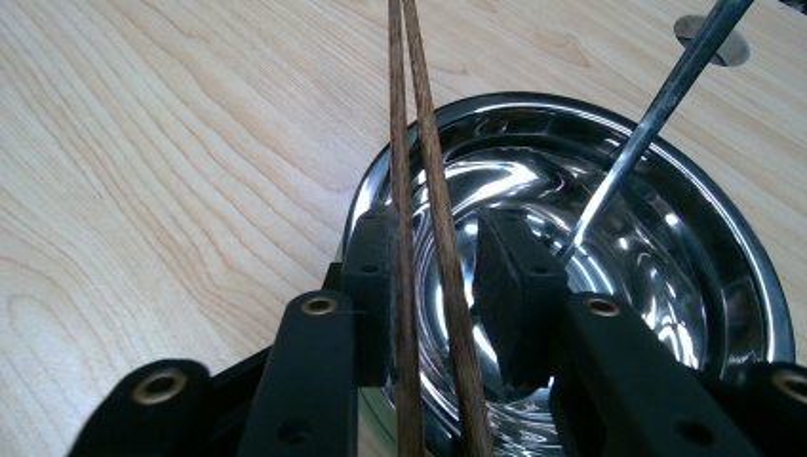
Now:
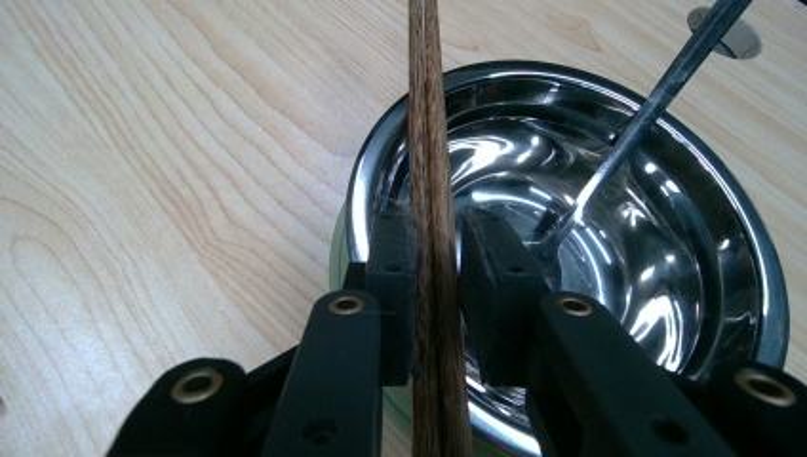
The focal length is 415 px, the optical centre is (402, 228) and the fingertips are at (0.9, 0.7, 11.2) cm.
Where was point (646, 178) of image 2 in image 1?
[643, 203]
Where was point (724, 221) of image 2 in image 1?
[724, 248]
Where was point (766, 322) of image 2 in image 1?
[771, 354]
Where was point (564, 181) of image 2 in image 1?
[561, 210]
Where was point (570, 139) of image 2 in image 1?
[565, 168]
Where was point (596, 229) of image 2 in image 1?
[596, 256]
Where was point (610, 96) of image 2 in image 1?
[602, 123]
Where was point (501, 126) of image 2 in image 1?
[497, 156]
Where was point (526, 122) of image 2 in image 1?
[522, 152]
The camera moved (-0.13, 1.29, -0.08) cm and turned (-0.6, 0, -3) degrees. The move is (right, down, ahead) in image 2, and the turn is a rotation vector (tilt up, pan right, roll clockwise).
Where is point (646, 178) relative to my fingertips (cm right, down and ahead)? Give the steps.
Same point in image 1: (643, 203)
Lens distortion: small
With the camera's turn undone = (643, 203) rotated by (0.6, 0, 3) degrees = (644, 211)
Disparity in y = 211 - 178 = 33 px
Pixels from centre = 211 - 228 = -17 px
Depth = (focal length * move down - pixels from centre * move ahead) / disparity = (415 * 1.29 - (-17) * (-0.08)) / 33 = (535.35 - 1.36) / 33 = 533.99 / 33 = 16.2 cm
Right of the camera = (x - centre x) * depth / focal length = (646 - 402) * 16.2 / 415 = 9.5 cm
Down from the camera = (y - centre y) * depth / focal length = (178 - 228) * 16.2 / 415 = -2.0 cm
Offset = (right, down, depth) - fingertips = (9.5, -2.0, 16.2) - (0.9, 0.7, 11.2) = (8.6, -2.7, 5.0) cm
Between the fingers? no
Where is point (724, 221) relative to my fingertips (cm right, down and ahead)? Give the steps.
Same point in image 1: (724, 248)
Lens distortion: small
With the camera's turn undone = (724, 248) rotated by (0.6, 0, 3) degrees = (722, 260)
Disparity in y = 260 - 221 = 39 px
Pixels from centre = 260 - 228 = 32 px
Depth = (focal length * move down - pixels from centre * move ahead) / disparity = (415 * 1.29 - 32 * (-0.08)) / 39 = (535.35 - (-2.56)) / 39 = 537.91 / 39 = 13.8 cm
Right of the camera = (x - centre x) * depth / focal length = (724 - 402) * 13.8 / 415 = 10.7 cm
Down from the camera = (y - centre y) * depth / focal length = (221 - 228) * 13.8 / 415 = -0.2 cm
Offset = (right, down, depth) - fingertips = (10.7, -0.2, 13.8) - (0.9, 0.7, 11.2) = (9.8, -0.9, 2.6) cm
Between the fingers? no
